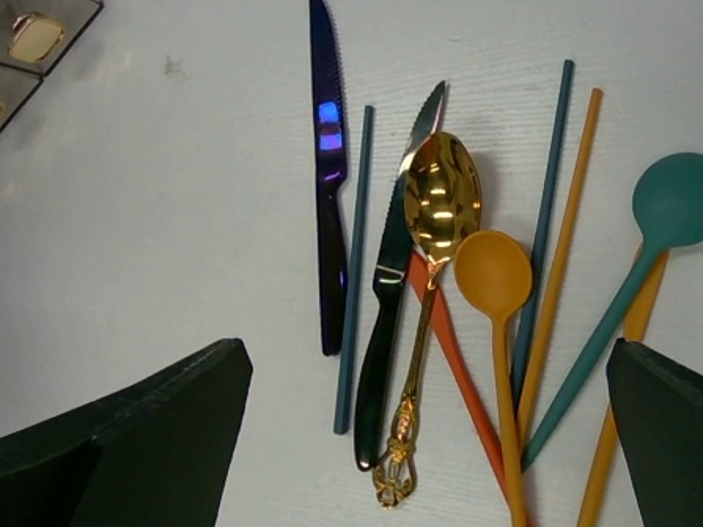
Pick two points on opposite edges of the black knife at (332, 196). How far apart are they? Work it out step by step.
Physical size ≈ 19.9 cm
Edge pixels: (325, 5), (338, 350)
Apparent size = sqrt((338 - 325)^2 + (350 - 5)^2) = 345 px
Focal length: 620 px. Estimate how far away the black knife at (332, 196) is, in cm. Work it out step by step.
Distance from the camera = focal length * physical size / apparent size = 620 * 19.9 / 345 = 35.8 cm
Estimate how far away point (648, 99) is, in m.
0.29
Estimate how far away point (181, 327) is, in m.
0.41
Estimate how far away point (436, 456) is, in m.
0.33
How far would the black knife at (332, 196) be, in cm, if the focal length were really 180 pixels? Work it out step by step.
Distance from the camera = focal length * physical size / apparent size = 180 * 19.9 / 345 = 10.4 cm
